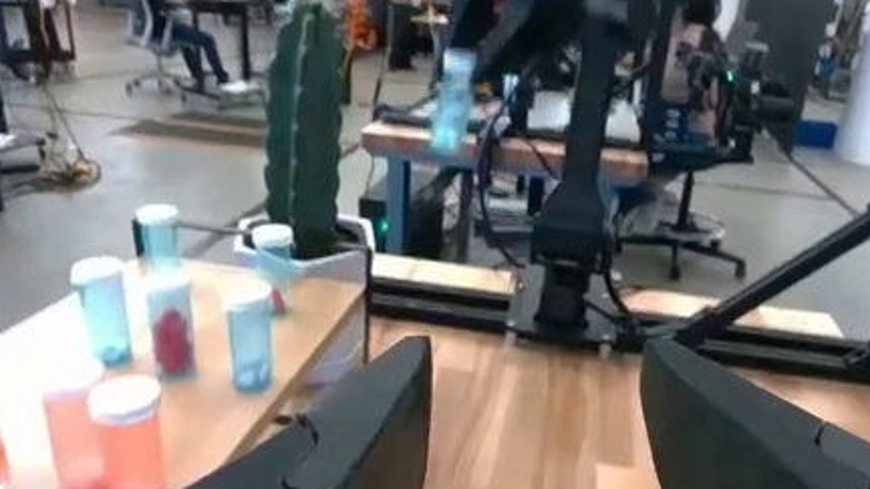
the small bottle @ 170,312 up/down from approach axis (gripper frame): Down 10.4 centimeters.
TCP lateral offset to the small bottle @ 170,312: Left 19.6 centimeters.
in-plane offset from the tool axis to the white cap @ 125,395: Left 16.2 centimeters / down 9.1 centimeters.
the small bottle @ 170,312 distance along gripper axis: 24.6 centimeters.
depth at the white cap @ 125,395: 27.0 centimeters.
